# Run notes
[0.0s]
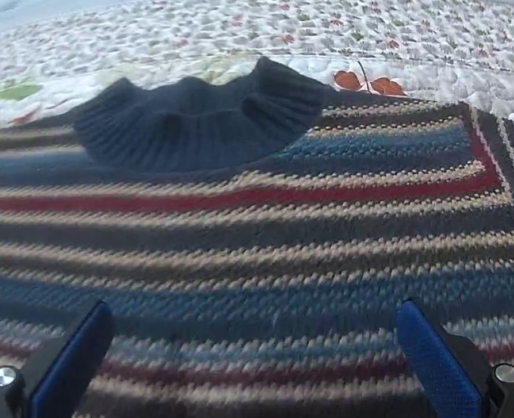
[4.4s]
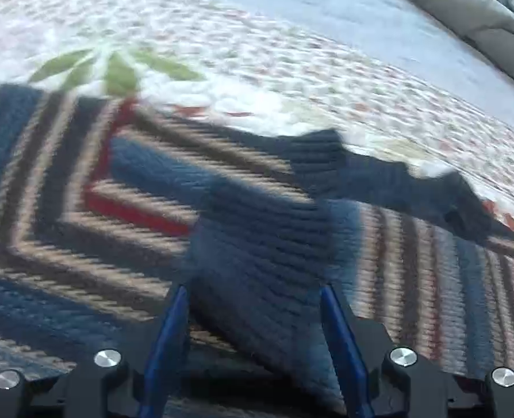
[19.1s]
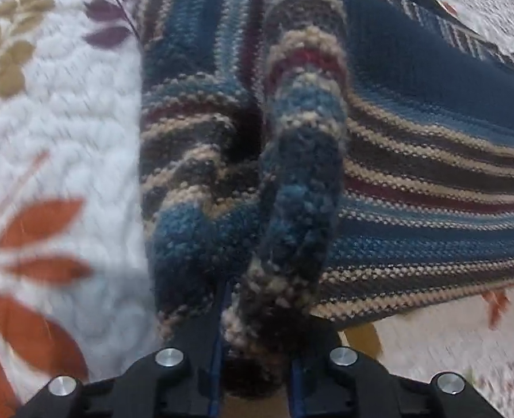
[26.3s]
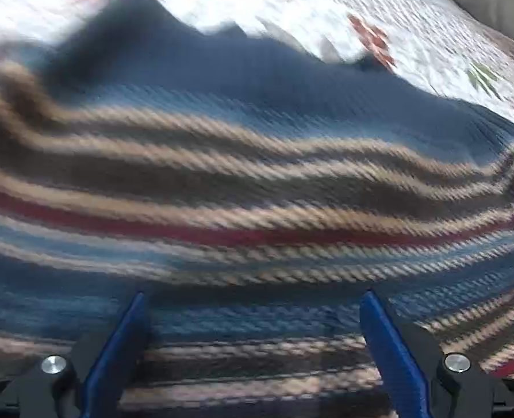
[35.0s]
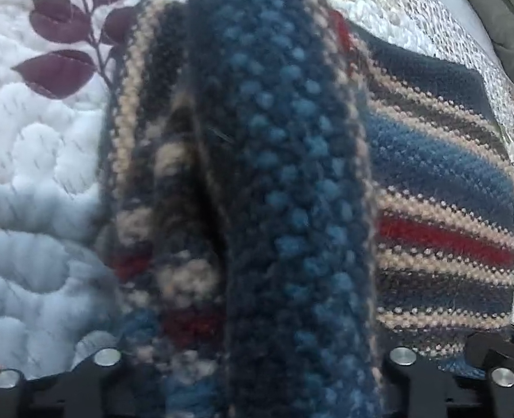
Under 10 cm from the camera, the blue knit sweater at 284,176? Yes.
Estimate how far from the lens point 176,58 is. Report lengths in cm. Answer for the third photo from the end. 14.9
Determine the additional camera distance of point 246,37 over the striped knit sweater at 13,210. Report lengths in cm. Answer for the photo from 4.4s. 18.8
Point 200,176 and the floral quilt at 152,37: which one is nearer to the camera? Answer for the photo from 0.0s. point 200,176
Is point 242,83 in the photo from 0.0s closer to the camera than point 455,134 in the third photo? No.
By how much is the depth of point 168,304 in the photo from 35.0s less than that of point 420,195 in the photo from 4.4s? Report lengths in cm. 16.4
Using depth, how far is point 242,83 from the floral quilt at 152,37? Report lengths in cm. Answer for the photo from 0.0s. 14.6
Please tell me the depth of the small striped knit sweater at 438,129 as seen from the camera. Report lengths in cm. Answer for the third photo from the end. 19.0
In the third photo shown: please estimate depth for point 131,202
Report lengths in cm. 16.6
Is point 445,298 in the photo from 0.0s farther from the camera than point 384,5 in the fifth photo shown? No.
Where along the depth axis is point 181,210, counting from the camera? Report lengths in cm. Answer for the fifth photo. 8.5
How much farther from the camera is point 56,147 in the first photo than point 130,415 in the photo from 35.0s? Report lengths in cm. 16.1
